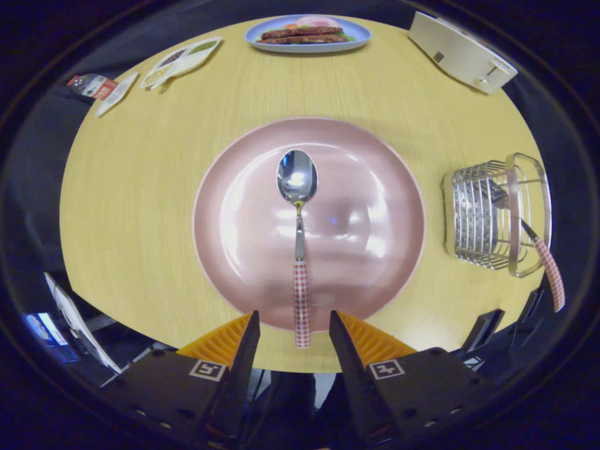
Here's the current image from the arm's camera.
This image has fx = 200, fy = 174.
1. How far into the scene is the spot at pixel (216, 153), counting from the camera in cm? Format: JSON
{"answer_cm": 18.5}
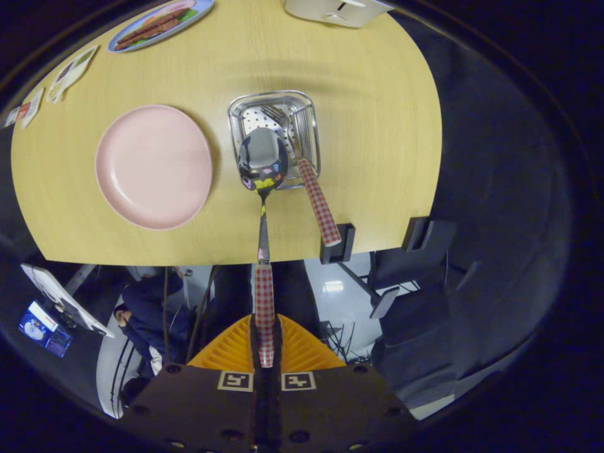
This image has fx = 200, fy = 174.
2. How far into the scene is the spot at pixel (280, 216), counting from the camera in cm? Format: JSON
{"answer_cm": 30.7}
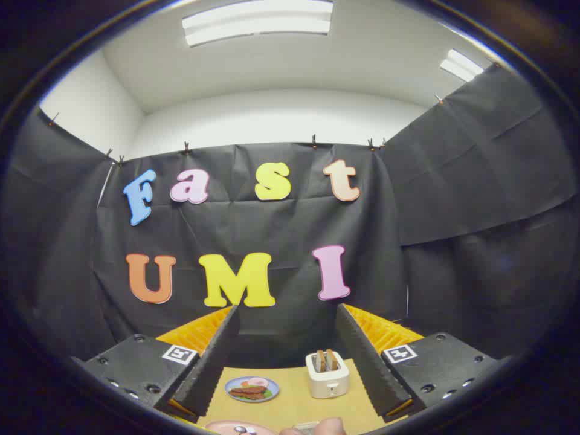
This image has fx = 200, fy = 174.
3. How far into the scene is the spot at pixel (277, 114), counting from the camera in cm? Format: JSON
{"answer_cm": 152.3}
